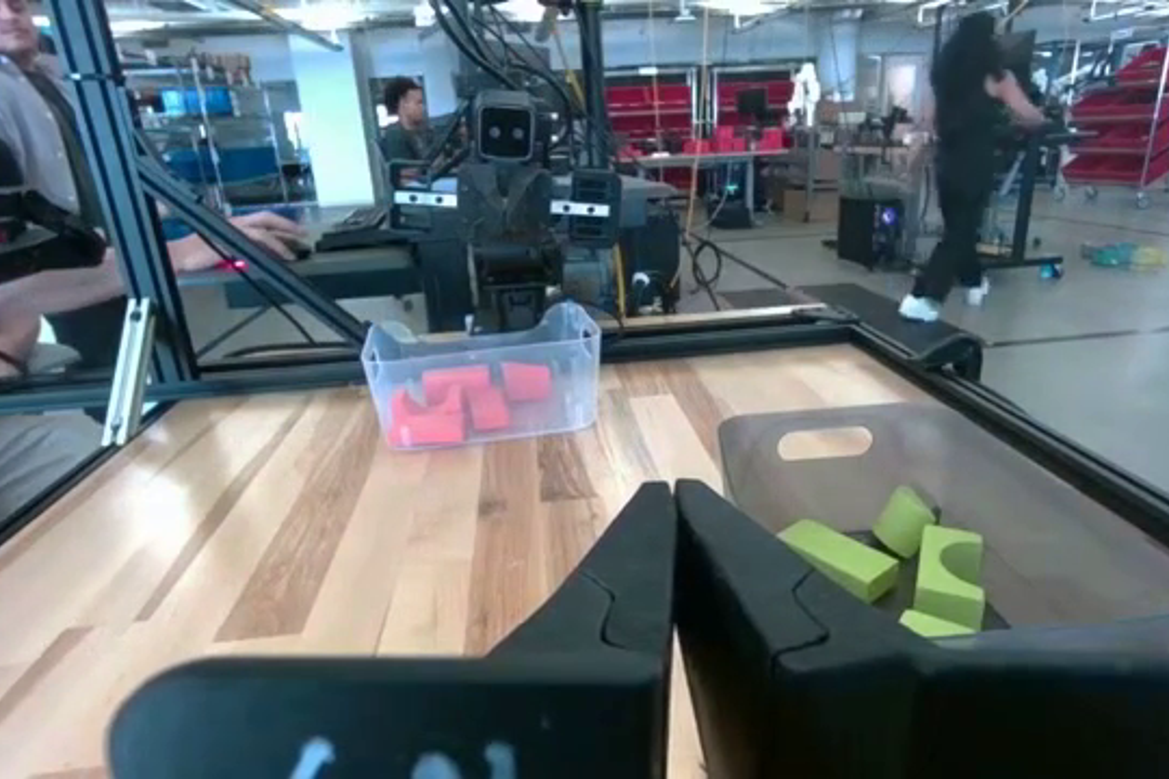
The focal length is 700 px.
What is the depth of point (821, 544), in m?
0.393
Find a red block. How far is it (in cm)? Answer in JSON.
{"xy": [524, 377], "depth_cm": 57.3}
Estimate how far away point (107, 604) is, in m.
0.400
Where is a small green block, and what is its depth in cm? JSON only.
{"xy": [905, 516], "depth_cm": 39.9}
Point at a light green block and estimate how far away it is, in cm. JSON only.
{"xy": [858, 565], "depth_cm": 37.0}
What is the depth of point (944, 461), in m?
0.404
